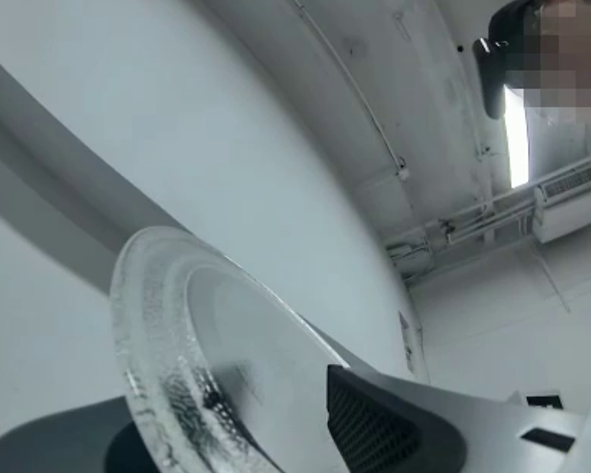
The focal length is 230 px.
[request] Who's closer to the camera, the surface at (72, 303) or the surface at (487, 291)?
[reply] the surface at (72, 303)
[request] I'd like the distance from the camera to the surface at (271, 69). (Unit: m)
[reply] ~1.59 meters
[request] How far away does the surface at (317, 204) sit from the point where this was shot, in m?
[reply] ~1.25 meters
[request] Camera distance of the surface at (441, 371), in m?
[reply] ~2.11 meters
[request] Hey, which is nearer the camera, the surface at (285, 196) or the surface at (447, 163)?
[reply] the surface at (285, 196)
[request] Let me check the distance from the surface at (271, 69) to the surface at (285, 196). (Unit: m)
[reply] ~1.30 meters
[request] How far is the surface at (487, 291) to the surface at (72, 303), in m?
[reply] ~3.49 meters
